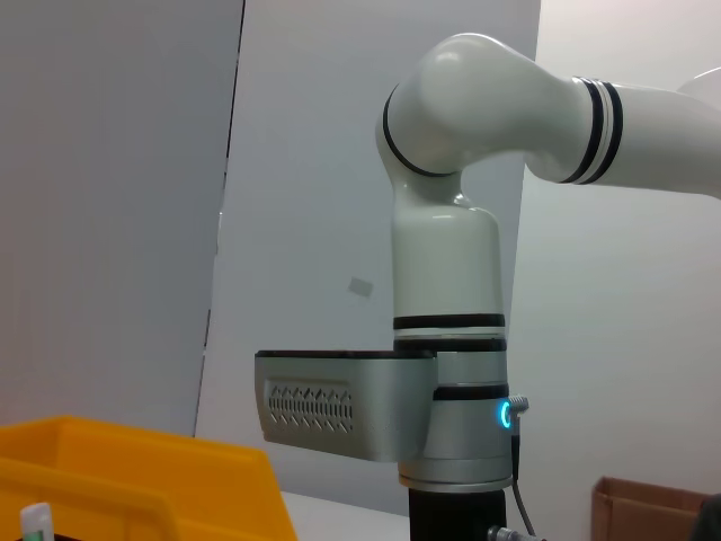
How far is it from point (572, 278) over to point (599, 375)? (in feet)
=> around 1 ft
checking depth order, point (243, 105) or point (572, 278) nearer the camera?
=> point (243, 105)
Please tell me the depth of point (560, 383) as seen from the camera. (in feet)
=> around 8 ft
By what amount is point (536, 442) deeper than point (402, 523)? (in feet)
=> around 5 ft
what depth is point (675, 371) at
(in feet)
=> around 8 ft
